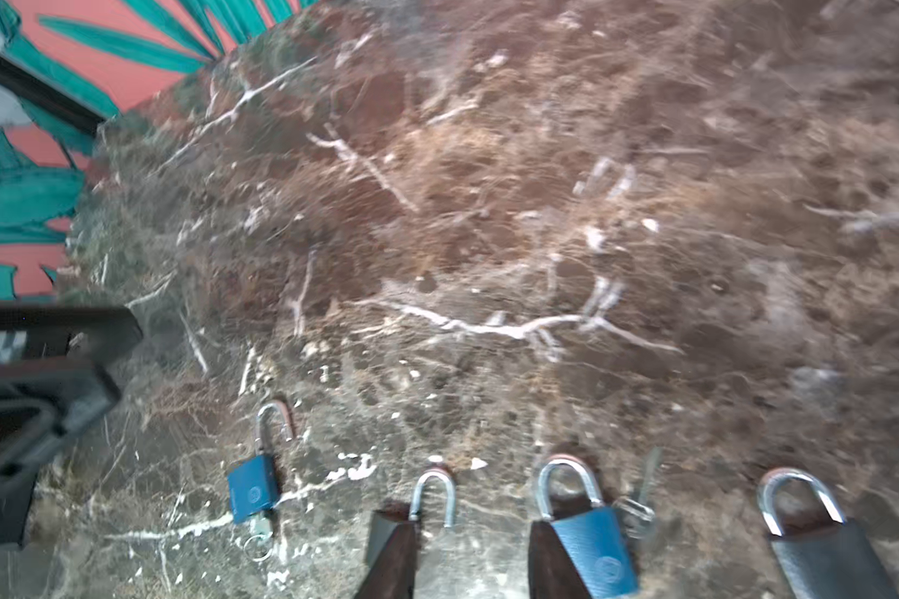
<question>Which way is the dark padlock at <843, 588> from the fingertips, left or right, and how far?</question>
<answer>14.6cm to the right.</answer>
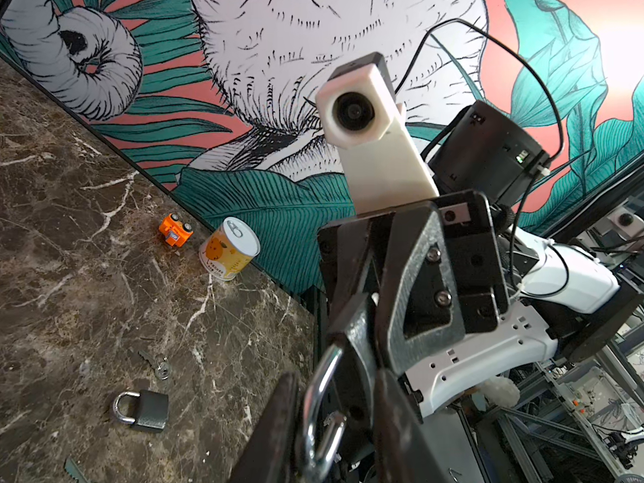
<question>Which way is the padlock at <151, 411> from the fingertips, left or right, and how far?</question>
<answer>17.2cm to the left.</answer>
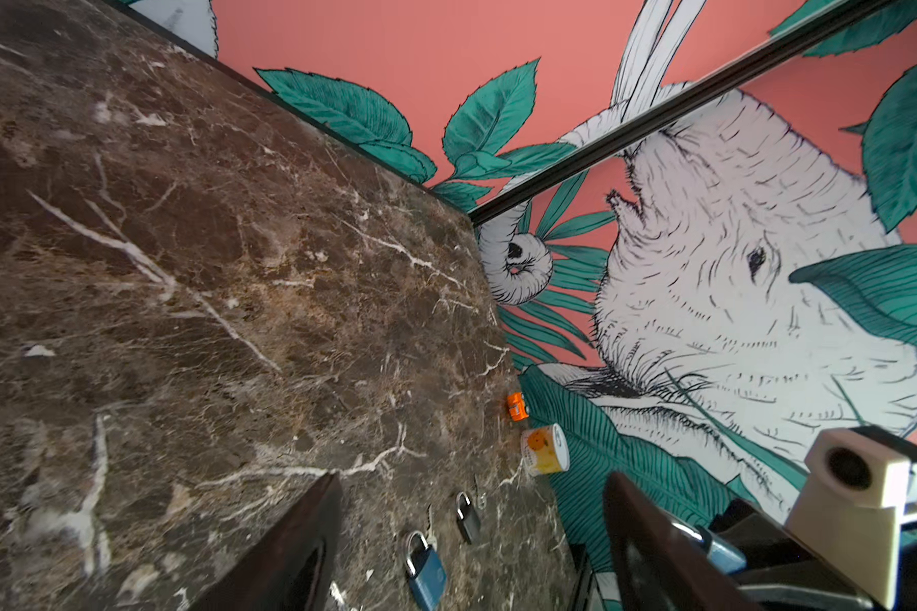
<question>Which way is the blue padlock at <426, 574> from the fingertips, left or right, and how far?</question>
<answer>3.8cm to the left.</answer>
